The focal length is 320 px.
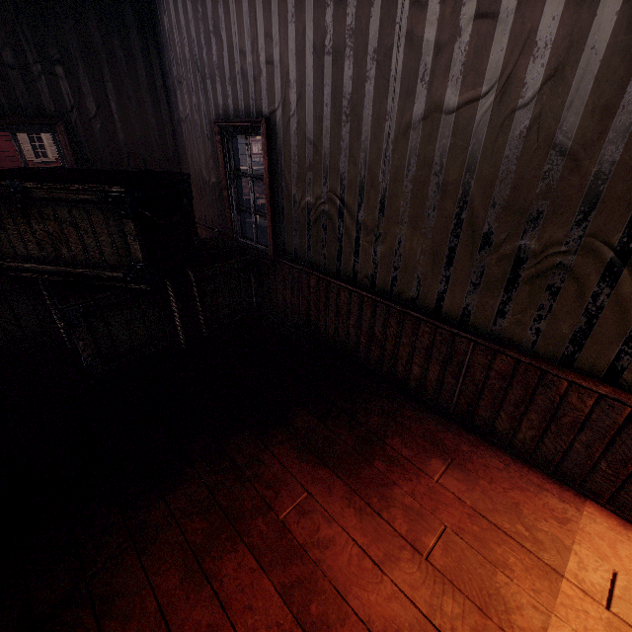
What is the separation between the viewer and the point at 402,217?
2.54 m

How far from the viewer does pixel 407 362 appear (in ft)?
9.71

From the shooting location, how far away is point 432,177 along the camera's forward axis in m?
2.26

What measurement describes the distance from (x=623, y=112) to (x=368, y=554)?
8.80 ft

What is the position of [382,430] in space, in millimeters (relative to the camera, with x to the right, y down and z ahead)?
(564, 966, 2676)

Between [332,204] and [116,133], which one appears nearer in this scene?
[332,204]

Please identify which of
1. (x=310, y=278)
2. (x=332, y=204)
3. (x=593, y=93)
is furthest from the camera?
(x=310, y=278)

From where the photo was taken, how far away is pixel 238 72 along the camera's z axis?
335 centimetres

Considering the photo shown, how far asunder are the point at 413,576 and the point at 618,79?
2.75m

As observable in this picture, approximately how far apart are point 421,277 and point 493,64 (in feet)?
4.53

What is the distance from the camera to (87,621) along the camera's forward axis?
5.29 ft

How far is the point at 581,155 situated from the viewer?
1.66 m

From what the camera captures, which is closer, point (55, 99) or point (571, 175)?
point (571, 175)

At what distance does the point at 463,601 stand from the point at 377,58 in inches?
135

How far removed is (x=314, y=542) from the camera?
1935mm

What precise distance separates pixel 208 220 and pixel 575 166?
15.0 ft

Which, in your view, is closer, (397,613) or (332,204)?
(397,613)

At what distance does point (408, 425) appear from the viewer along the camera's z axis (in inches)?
107

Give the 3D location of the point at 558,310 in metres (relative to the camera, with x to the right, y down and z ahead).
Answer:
(1.51, -0.03, 1.97)

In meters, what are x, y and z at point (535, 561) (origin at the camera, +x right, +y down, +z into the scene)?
(1.29, 1.45, 1.86)

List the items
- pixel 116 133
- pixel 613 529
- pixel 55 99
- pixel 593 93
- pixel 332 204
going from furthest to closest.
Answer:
pixel 116 133 > pixel 55 99 > pixel 332 204 > pixel 613 529 > pixel 593 93

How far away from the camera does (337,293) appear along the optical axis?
3.34 m

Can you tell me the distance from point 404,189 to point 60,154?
439 centimetres
